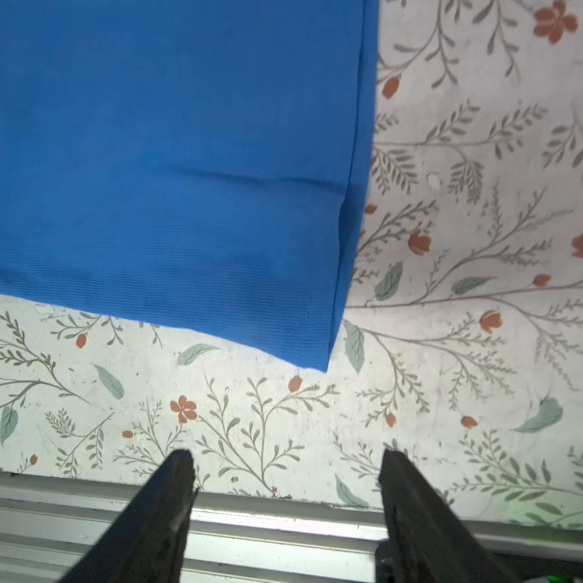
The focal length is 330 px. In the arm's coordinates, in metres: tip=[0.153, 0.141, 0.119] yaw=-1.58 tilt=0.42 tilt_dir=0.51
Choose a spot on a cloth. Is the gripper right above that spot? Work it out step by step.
Cloth: pixel (117, 159)
Spot straight below the gripper: (322, 354)
Error right in the picture ≈ -0.125 m
Error up in the picture ≈ 0.111 m
Picture right, in the arm's axes = (cos(yaw), sin(yaw)) = (cos(-1.58), sin(-1.58)) = (-0.009, -1.000)
Picture up, in the arm's axes = (-sin(yaw), cos(yaw)) = (1.000, -0.009)
Move = error right * picture right + error up * picture up = -0.125 * (-0.009, -1.000) + 0.111 * (1.000, -0.009) = (0.112, 0.124) m
Target = tip + move = (0.153, 0.141) + (0.112, 0.124) = (0.265, 0.265) m
Length of the move = sqrt(0.112^2 + 0.124^2) = 0.167 m
Lined up (within 0.02 m)? 0.167 >= 0.02, so no
